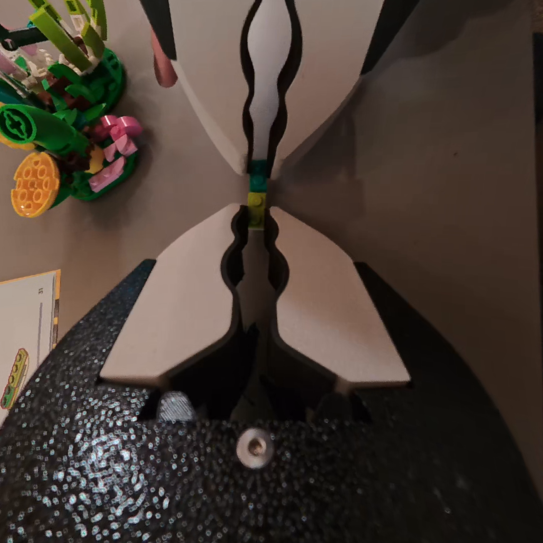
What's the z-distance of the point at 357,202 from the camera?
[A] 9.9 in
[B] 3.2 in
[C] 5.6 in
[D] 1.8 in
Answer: [C] 5.6 in
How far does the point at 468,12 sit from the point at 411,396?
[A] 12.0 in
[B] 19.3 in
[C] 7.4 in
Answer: [C] 7.4 in
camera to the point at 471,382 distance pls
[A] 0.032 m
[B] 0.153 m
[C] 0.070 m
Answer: [C] 0.070 m
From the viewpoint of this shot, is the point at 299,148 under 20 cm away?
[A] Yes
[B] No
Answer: [A] Yes
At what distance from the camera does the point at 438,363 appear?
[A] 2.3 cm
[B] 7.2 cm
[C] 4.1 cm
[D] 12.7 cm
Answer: [B] 7.2 cm
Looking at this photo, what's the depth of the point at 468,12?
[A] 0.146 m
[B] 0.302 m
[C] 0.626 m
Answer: [A] 0.146 m
